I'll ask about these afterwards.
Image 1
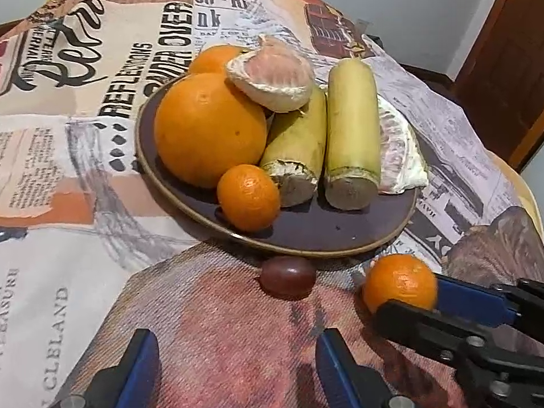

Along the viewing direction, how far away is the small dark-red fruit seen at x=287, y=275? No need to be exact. 16 cm.
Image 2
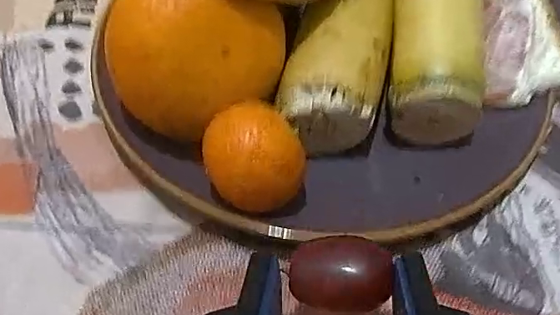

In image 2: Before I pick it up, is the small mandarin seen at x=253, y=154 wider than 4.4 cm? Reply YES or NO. NO.
